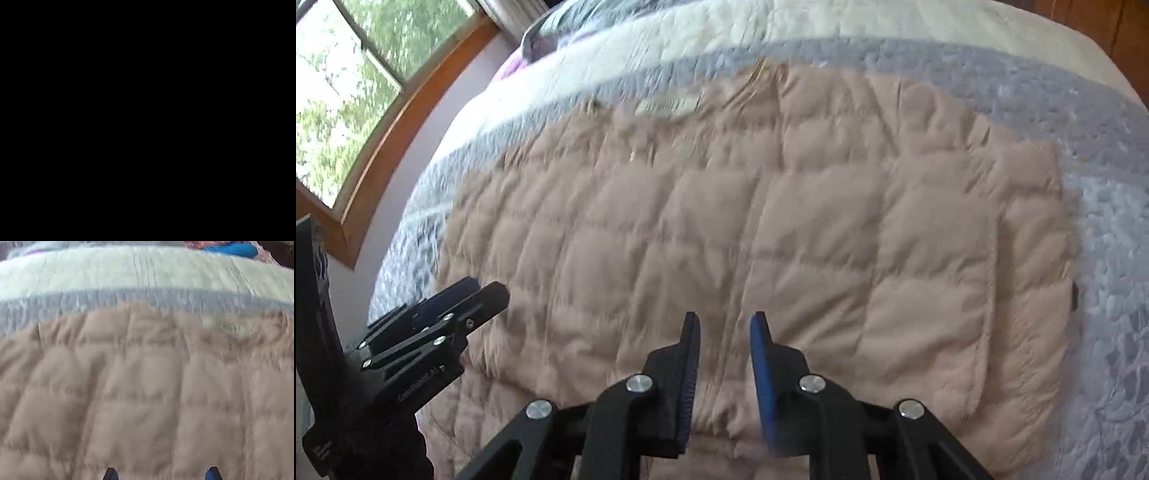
What depth does the camera see the spot at pixel 291,262 at? Answer: about 2187 mm
Find the depth of the spot at pixel 156,337. Answer: about 237 mm
How far does the spot at pixel 219,257 lie from the point of view of this shot? Answer: about 472 mm
Can you estimate how far the spot at pixel 167,393 is from the spot at pixel 219,257? Answer: about 396 mm
From where this photo was taken, how far away is the spot at pixel 239,351? Answer: about 246 mm
Camera-to-spot at pixel 210,479 range? Answer: about 100 mm
